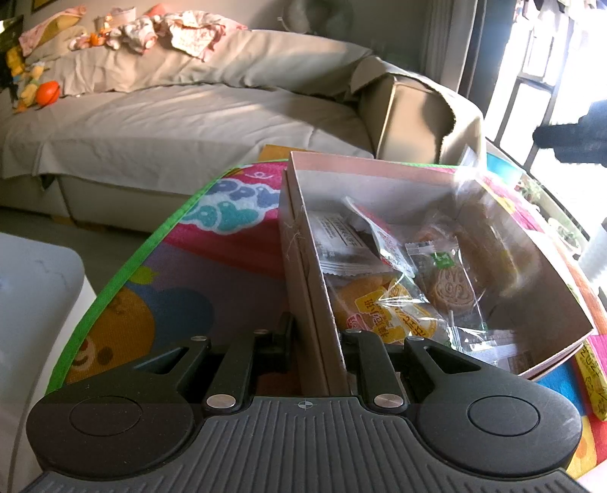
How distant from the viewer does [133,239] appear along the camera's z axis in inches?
33.08

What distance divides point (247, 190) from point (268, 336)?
0.200 meters

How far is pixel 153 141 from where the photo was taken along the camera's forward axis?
62.2cm

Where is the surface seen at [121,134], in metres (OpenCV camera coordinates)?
(-0.502, -0.318, 0.617)

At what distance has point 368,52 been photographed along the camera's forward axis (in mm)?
954

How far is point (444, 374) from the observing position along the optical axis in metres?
0.067

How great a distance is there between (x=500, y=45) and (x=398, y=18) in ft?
1.515

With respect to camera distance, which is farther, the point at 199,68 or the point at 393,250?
the point at 199,68

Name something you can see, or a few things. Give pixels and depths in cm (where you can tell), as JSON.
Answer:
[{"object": "yellow packet", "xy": [596, 383]}, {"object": "colourful play mat", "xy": [213, 266], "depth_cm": 19.3}, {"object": "cardboard box", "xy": [364, 171], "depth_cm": 22.6}, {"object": "white bin", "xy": [34, 288]}, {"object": "grey sofa", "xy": [190, 125], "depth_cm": 64.6}]

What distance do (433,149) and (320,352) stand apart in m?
0.676

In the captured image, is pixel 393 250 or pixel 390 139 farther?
pixel 390 139

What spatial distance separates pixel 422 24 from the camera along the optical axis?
2.856 ft

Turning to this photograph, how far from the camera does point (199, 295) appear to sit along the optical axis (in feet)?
0.564

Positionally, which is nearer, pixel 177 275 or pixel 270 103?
pixel 177 275

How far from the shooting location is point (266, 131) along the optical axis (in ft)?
2.171

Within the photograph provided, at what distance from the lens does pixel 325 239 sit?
0.619 feet

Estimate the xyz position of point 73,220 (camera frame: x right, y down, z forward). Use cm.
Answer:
(-88.9, -11.5, 82.3)

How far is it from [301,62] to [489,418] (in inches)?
48.75
